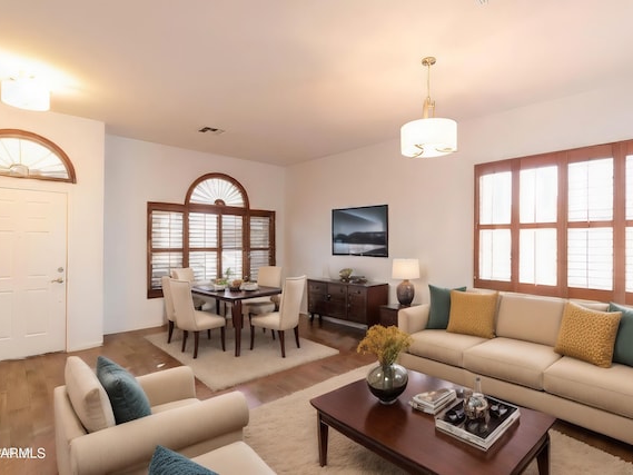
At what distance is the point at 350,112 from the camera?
13.7ft

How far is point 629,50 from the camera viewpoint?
9.00ft

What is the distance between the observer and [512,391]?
9.13ft

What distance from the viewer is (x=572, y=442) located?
239cm

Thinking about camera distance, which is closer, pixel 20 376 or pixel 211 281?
pixel 20 376

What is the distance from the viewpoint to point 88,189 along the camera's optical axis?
15.0 feet

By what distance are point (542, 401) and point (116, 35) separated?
4239 mm

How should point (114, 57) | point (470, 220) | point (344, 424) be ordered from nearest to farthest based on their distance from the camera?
point (344, 424), point (114, 57), point (470, 220)

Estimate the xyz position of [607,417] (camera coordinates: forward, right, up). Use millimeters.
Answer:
(2317, 1956, -1208)

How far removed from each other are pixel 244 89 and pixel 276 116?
0.80m

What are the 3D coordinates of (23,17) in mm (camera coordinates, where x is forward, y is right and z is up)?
(2473, -2043, 1540)

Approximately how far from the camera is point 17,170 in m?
4.14

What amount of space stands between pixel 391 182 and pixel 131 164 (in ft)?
13.1

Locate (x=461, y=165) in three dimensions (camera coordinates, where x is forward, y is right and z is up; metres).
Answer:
(4.48, 1.86, 0.93)

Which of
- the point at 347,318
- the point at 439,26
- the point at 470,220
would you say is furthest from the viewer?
the point at 347,318

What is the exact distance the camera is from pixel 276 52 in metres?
2.87

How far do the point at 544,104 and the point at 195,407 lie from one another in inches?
171

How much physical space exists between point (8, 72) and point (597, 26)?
4.95 m

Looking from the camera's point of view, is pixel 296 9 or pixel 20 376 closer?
pixel 296 9

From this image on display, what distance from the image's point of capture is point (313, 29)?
254cm

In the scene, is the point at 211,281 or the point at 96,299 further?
the point at 211,281

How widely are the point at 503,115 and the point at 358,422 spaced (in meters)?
3.82

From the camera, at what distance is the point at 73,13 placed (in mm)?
2421
